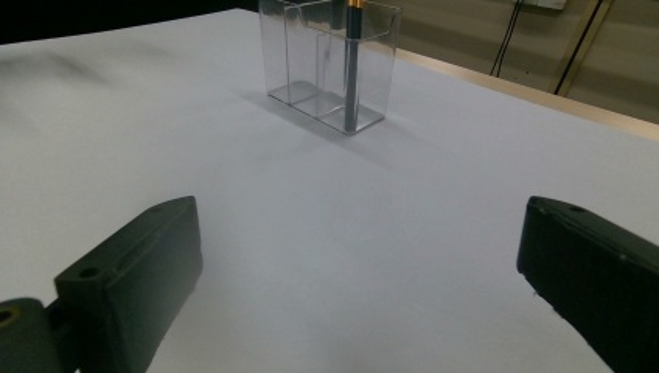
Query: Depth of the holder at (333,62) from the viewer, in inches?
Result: I'd say 11.0 in.
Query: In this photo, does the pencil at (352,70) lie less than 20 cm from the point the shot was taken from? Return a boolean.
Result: false
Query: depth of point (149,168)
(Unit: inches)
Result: Estimated at 10.3 in.
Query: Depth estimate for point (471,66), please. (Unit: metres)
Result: Maybe 1.471 m.
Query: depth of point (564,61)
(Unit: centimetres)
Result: Its depth is about 124.2 cm.
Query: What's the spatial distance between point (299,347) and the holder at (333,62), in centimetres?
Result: Estimated: 21.6 cm.
